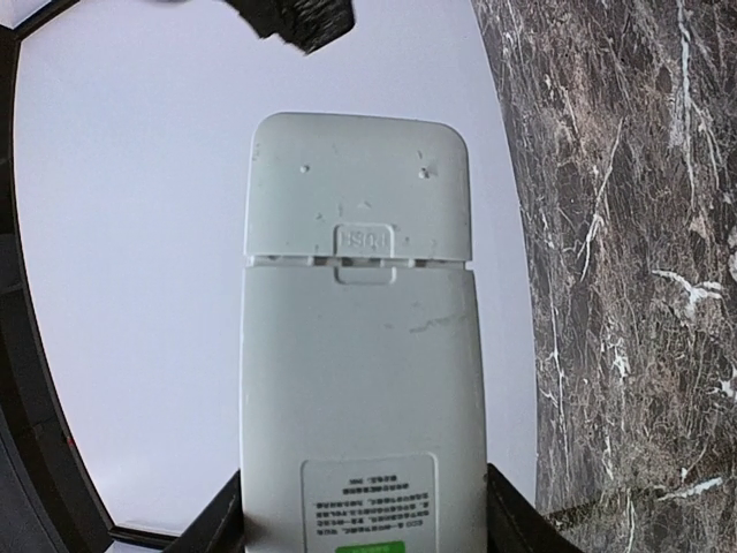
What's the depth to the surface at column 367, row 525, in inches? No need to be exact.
roughly 3 inches
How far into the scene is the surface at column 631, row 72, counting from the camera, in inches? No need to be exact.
roughly 7 inches
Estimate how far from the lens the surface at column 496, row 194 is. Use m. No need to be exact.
roughly 0.53 meters
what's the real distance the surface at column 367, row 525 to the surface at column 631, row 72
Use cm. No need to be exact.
roughly 28 centimeters
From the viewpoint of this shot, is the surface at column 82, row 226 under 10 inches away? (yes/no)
no
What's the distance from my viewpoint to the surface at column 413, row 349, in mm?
roughly 82 millimeters
